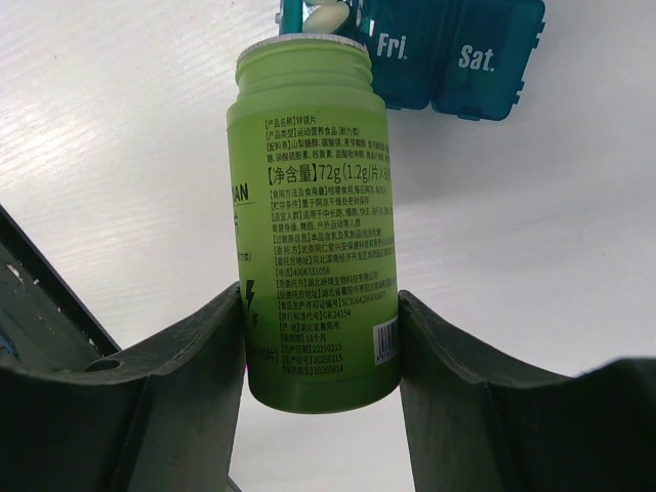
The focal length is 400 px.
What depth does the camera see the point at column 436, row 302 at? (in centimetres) roughly 21.7 cm
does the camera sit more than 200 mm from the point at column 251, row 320 no
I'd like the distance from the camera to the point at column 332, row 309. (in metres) roughly 0.106 m
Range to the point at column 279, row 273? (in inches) roughly 4.2 in
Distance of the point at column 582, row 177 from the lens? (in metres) roughly 0.172 m
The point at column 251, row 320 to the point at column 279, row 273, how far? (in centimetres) roughly 1.8 cm
